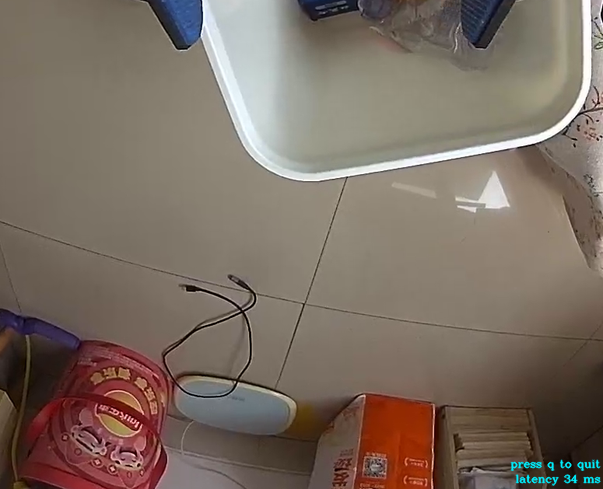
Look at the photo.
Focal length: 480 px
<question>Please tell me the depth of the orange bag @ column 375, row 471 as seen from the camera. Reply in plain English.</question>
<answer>The camera is separated from the orange bag @ column 375, row 471 by 87.8cm.</answer>
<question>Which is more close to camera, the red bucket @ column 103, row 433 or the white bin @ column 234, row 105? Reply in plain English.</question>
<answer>Of the red bucket @ column 103, row 433 and the white bin @ column 234, row 105, the shallower in depth is the white bin.</answer>
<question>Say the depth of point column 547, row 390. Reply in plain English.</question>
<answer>The camera depth at point column 547, row 390 is 98.3cm.</answer>
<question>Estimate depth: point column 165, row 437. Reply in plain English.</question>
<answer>Point column 165, row 437 appears at a camera distance of 110.7cm.</answer>
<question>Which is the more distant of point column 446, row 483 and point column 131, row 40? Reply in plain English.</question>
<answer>Between point column 446, row 483 and point column 131, row 40, the one lying at greater depth is point column 446, row 483.</answer>
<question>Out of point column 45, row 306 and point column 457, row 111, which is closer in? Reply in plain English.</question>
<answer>Of point column 45, row 306 and point column 457, row 111, nearest the camera position is point column 457, row 111.</answer>
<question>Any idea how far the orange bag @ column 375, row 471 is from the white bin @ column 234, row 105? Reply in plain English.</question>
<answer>From the orange bag @ column 375, row 471 to the white bin @ column 234, row 105 it is 82.9cm.</answer>
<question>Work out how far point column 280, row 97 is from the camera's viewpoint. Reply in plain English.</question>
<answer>The distance from the camera to point column 280, row 97 is 32.9cm.</answer>
